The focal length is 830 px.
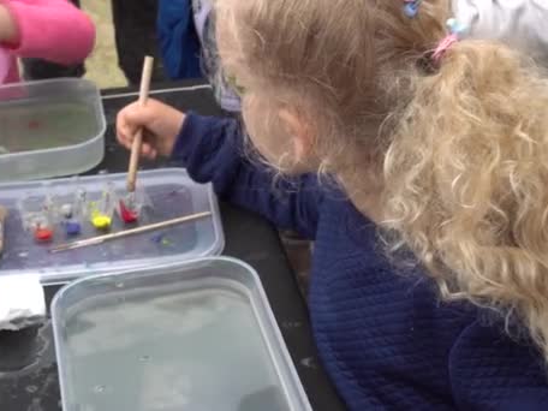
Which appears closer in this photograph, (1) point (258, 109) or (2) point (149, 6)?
(1) point (258, 109)

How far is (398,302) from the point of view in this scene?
73 centimetres

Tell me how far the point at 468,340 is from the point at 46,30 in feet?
2.64

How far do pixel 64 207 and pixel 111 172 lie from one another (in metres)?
0.10

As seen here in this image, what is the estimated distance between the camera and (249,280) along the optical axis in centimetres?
86

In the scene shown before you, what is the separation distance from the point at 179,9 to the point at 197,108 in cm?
33

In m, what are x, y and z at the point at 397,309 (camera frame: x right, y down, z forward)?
(0.11, 0.09, 0.73)

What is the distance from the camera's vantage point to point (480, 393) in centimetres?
65

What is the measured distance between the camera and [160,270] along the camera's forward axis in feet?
2.79

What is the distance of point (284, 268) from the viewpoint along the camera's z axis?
34.6 inches

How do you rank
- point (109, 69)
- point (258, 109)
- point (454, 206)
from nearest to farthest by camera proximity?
point (454, 206)
point (258, 109)
point (109, 69)

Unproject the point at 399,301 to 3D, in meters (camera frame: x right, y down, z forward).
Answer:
(0.11, 0.08, 0.73)

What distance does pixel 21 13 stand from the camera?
118cm

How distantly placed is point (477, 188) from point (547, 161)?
0.24 ft

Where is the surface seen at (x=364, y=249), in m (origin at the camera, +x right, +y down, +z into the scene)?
(0.09, 0.04, 0.78)

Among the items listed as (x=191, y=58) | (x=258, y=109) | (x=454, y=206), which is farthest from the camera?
(x=191, y=58)

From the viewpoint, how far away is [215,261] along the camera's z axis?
2.83ft

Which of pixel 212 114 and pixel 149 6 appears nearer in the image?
pixel 212 114

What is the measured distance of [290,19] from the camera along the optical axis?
0.67 meters

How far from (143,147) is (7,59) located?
38cm

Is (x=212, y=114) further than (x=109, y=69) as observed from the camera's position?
No

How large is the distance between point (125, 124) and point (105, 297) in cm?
24

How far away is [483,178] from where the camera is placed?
61 centimetres
